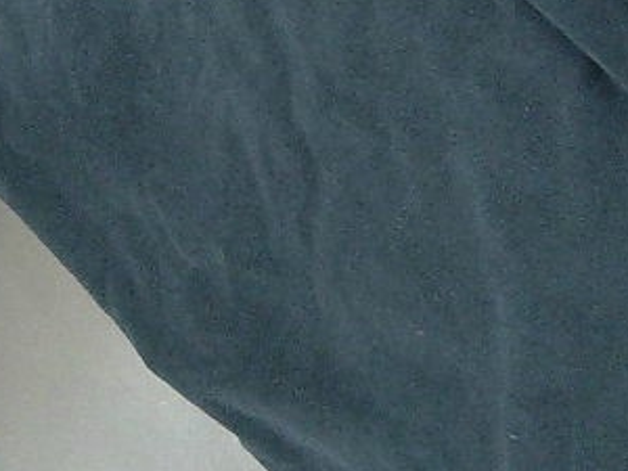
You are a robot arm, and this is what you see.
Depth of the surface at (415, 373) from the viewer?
36.7 cm.
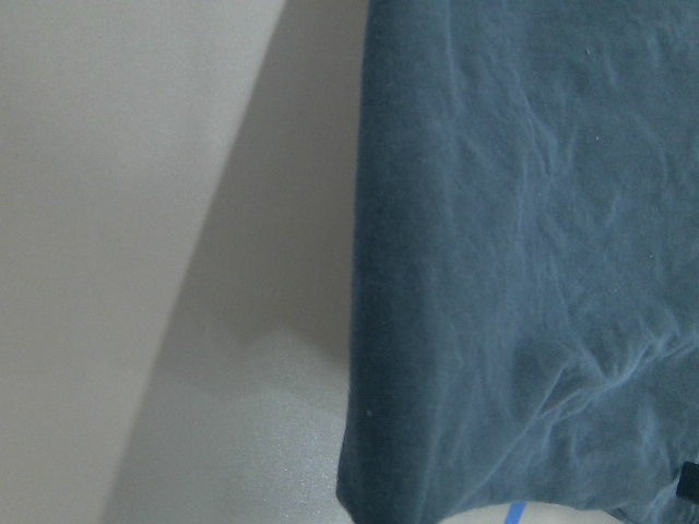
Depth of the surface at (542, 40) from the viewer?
23.1 cm.
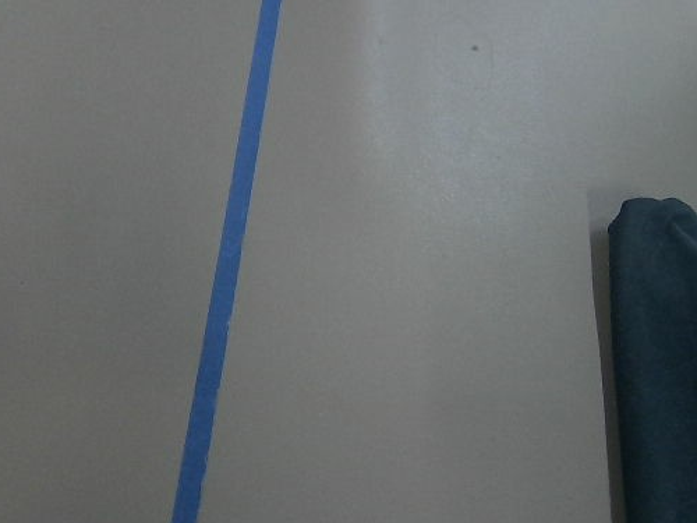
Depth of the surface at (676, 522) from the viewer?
30.7 cm.
